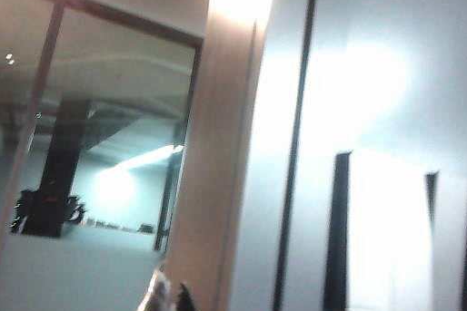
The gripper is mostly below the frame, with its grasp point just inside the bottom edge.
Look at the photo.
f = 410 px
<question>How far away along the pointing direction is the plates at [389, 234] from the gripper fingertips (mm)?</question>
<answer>107 millimetres</answer>
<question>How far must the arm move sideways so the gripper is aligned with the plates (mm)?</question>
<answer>106 millimetres to the right</answer>
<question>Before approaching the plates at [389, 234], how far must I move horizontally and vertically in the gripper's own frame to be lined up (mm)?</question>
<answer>106 millimetres to the right and 77 millimetres down</answer>
